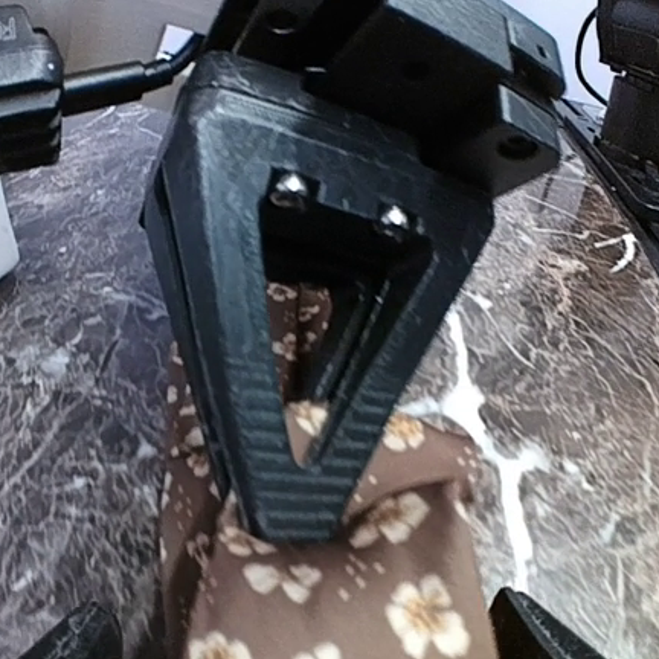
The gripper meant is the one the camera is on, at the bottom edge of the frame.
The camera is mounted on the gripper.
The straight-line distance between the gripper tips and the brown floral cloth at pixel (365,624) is 2.6cm.
